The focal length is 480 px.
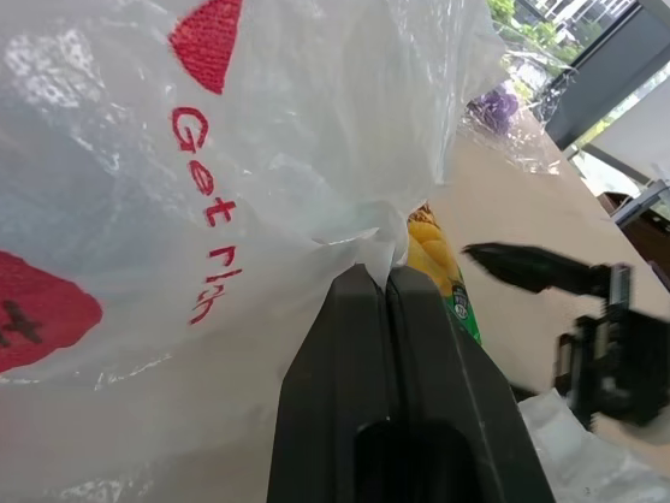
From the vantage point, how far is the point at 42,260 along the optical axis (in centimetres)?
8.9

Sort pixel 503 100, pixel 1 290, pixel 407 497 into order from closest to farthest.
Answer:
1. pixel 407 497
2. pixel 1 290
3. pixel 503 100

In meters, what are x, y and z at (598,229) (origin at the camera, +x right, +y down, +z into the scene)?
(0.329, -0.028, 0.596)

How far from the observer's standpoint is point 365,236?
0.099 metres

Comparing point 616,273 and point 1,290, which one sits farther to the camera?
point 616,273

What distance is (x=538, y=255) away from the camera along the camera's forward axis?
0.961 ft

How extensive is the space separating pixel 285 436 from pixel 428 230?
0.774 ft

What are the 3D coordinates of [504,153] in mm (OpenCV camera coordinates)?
(201, -117, 567)

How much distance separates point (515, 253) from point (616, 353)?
0.271 feet

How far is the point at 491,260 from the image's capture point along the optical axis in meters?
0.303

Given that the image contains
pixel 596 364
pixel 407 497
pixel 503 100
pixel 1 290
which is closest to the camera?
pixel 407 497

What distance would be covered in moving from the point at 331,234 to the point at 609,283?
230mm

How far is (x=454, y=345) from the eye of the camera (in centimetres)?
6.8

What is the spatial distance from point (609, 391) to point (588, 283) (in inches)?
2.72

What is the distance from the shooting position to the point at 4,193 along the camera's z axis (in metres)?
0.084

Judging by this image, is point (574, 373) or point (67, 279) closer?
point (67, 279)

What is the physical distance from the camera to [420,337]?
2.69 inches

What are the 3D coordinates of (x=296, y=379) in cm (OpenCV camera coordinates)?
(-0.5, 1.8, 6.7)

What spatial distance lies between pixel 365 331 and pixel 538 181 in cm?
57.3

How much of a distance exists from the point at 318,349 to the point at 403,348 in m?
0.012

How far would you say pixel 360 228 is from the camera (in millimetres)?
104

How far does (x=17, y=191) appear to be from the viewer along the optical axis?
0.084 meters

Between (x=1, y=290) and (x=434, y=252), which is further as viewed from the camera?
(x=434, y=252)
